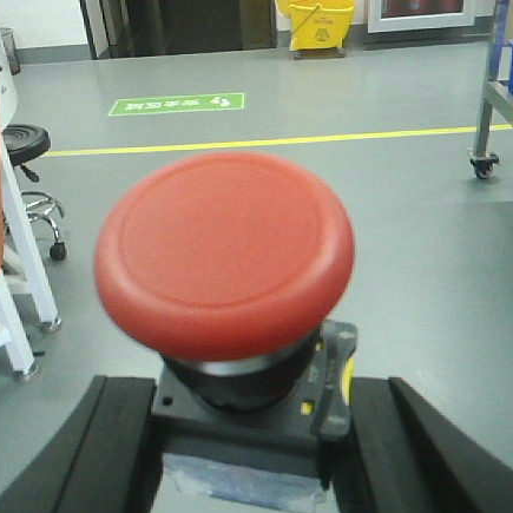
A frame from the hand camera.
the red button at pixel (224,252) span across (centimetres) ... 4
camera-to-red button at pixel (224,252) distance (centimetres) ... 9
